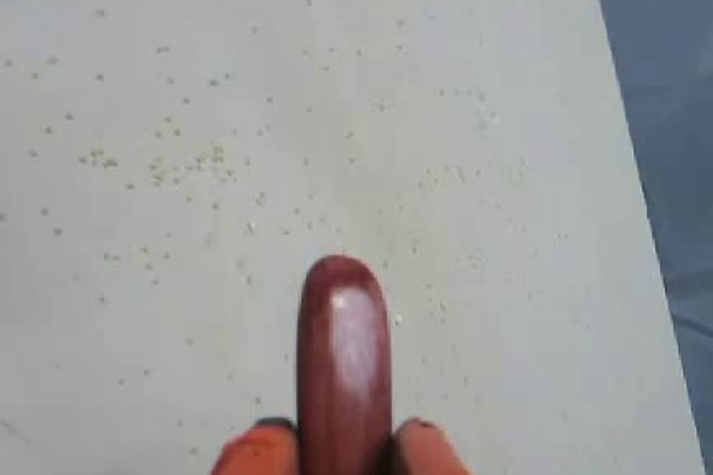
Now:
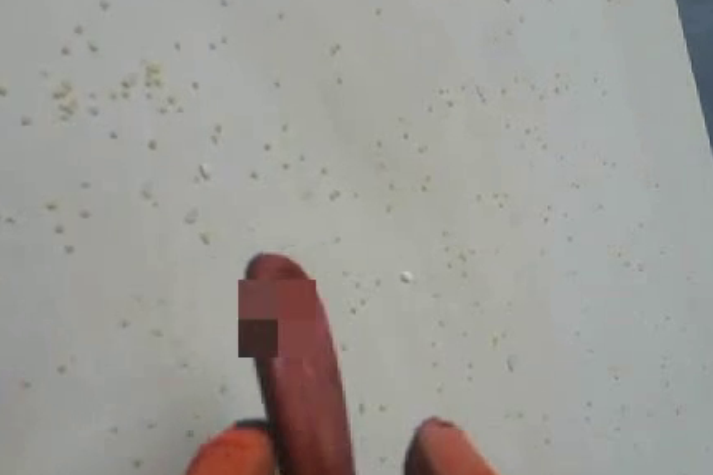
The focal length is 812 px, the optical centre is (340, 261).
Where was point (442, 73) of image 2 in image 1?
[431, 157]
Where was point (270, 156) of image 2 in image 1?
[298, 217]
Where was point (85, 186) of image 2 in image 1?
[167, 235]
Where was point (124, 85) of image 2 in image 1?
[198, 160]
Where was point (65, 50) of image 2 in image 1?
[158, 134]
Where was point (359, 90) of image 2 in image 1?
[367, 168]
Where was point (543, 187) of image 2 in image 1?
[509, 252]
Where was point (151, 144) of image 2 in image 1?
[214, 206]
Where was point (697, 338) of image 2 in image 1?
[636, 387]
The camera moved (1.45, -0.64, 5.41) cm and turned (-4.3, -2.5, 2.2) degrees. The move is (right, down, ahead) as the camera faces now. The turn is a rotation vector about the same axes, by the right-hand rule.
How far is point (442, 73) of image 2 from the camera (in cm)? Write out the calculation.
Same point in image 1: (431, 157)
Lens distortion: small
Without the rotation = (431, 157) rotated by (4.3, 2.5, -2.2) degrees = (463, 89)
Shift in x = 463 − 442 = 21 px
Pixels from centre = 463 − 340 = 123 px
Depth = (focal length × move right − pixels from centre × move ahead) ÷ shift = (812 × 1.45 − 123 × 5.41) ÷ 21 = (1177.4 − 665.43) ÷ 21 = 511.97 ÷ 21 = 24.4 cm
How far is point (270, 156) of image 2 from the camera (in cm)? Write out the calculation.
Same point in image 1: (298, 217)
Lens distortion: small
Without the rotation = (298, 217) rotated by (4.3, 2.5, -2.2) degrees = (330, 157)
Shift in x = 330 − 270 = 60 px
Pixels from centre = 330 − 340 = -10 px
Depth = (focal length × move right − pixels from centre × move ahead) ÷ shift = (812 × 1.45 − (-10) × 5.41) ÷ 60 = (1177.4 − (-54.1)) ÷ 60 = 1231.5 ÷ 60 = 20.5 cm
